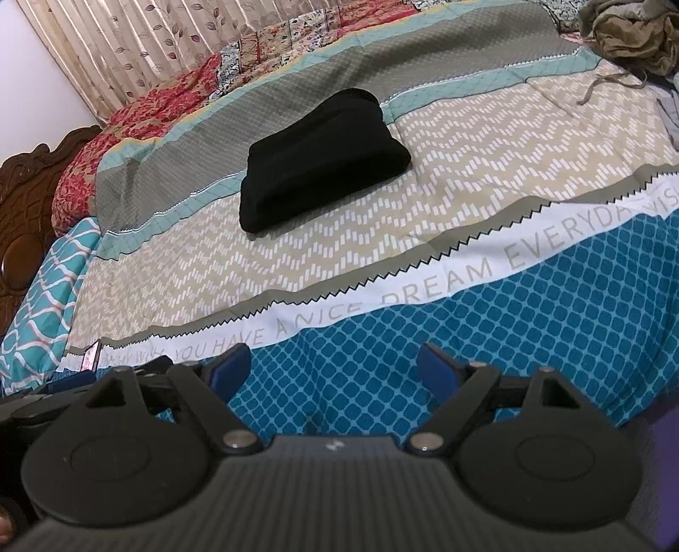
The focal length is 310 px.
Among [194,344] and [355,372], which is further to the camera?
[194,344]

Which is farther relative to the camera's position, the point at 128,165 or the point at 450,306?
the point at 128,165

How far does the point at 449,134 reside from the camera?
363 millimetres

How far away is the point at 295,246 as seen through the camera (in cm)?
36.5

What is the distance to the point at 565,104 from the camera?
0.987ft

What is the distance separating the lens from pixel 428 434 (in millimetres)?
59

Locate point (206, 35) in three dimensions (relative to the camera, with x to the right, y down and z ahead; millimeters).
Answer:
(-542, -1005, 959)

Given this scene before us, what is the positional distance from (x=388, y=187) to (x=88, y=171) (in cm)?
97.2

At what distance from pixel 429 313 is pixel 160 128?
3.357 ft

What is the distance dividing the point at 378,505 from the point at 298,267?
0.304 metres

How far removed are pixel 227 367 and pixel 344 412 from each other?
0.425ft

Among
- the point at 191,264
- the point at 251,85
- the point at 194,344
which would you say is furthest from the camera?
the point at 251,85

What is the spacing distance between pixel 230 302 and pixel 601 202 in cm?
40.5

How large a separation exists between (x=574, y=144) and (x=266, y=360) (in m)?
0.402

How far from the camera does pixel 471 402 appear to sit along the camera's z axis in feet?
0.233

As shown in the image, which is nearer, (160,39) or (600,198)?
(600,198)

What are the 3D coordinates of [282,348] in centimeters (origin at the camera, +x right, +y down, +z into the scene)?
(-4.8, 6.4, 27.7)

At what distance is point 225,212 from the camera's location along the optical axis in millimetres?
504

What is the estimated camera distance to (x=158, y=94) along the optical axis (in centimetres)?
95.1

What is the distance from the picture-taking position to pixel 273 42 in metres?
0.832

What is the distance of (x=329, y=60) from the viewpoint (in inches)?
22.60

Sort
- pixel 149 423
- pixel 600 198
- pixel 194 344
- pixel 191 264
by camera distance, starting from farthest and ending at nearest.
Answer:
pixel 191 264 > pixel 194 344 > pixel 600 198 > pixel 149 423

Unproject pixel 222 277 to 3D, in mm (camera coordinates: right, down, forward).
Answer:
(-147, 1, 395)
